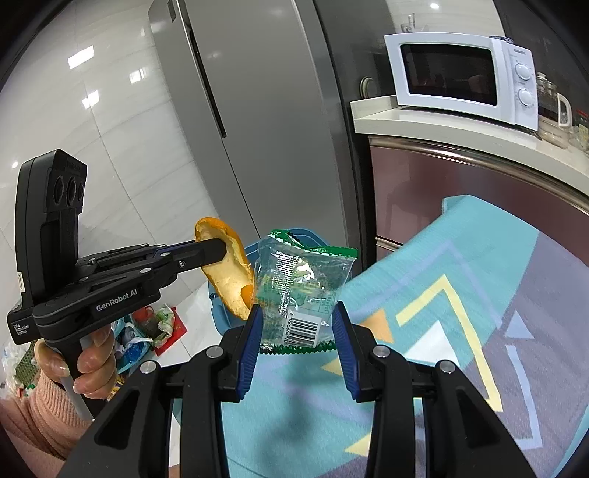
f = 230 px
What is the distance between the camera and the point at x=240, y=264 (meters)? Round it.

0.17 m

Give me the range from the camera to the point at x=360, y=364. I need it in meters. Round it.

0.07 m

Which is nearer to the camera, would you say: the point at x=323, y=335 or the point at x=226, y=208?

The point at x=323, y=335

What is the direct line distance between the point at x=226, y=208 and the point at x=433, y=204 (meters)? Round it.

1.02 m

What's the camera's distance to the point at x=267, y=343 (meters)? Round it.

0.13 m

